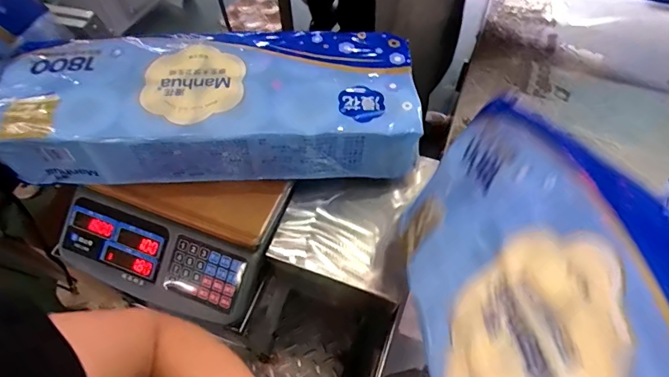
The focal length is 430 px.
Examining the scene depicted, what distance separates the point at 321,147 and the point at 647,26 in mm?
797

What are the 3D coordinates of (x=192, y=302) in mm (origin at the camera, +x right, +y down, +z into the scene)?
(-201, 161, 598)

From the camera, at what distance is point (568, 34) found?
35.75 inches

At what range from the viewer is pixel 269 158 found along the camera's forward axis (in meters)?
0.57

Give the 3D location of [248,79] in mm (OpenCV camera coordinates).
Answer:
(-113, -142, 561)

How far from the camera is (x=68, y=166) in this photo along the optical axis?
56.2cm

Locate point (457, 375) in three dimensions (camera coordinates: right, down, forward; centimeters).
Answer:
(8.8, 13.4, 31.1)

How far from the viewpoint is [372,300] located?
0.86 m

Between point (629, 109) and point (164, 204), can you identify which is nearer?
point (164, 204)

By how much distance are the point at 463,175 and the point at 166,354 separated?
329 millimetres

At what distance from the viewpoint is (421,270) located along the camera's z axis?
43.5 cm

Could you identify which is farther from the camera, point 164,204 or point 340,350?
point 340,350

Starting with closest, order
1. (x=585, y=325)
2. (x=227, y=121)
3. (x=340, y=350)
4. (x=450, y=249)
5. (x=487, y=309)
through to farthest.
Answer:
(x=585, y=325) < (x=487, y=309) < (x=450, y=249) < (x=227, y=121) < (x=340, y=350)

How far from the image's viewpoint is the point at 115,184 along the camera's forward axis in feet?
1.96

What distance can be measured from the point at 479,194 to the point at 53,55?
566mm

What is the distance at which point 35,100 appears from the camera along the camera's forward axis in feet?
1.78

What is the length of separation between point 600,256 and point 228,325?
47.9cm

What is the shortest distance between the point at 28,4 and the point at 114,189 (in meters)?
0.27

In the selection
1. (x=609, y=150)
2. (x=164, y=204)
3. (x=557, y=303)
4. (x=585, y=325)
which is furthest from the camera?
(x=609, y=150)

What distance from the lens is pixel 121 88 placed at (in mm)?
529

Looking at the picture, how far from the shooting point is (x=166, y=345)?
12.93 inches

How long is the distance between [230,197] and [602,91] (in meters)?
0.72

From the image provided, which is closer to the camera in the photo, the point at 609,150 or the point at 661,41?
the point at 609,150
